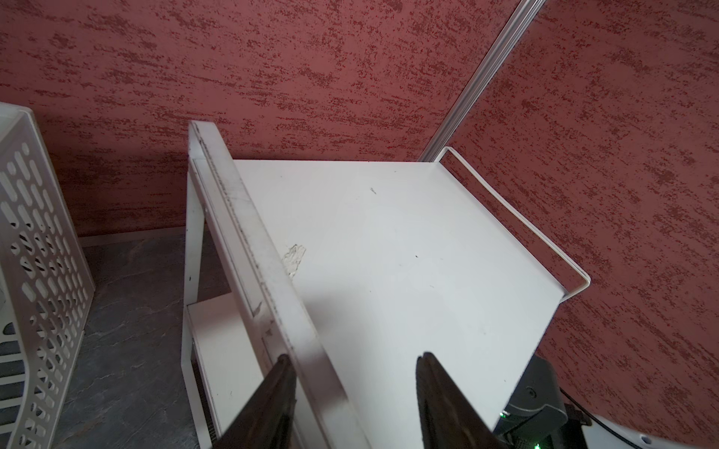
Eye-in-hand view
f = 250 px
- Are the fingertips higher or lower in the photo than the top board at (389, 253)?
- Lower.
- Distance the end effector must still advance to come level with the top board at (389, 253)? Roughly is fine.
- 0.09 metres forward.
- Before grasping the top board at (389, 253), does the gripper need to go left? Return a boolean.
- False
